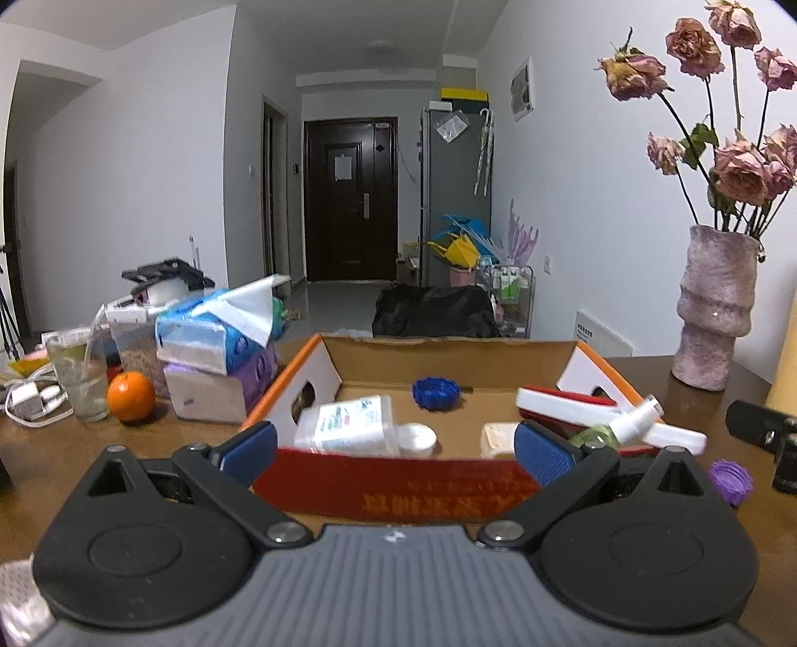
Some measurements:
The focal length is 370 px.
Input: If you number the objects in this photo along a horizontal line so that the blue ridged bottle cap at pixel (x=433, y=394) gets a larger number than the tissue pack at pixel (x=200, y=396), do you start counting from the right or left?
Options: left | right
Output: left
Input: Reading the scene right to left like a line of text, which comes first, the blue ridged bottle cap at pixel (x=433, y=394) or the tissue pack?
Options: the tissue pack | the blue ridged bottle cap
Output: the blue ridged bottle cap
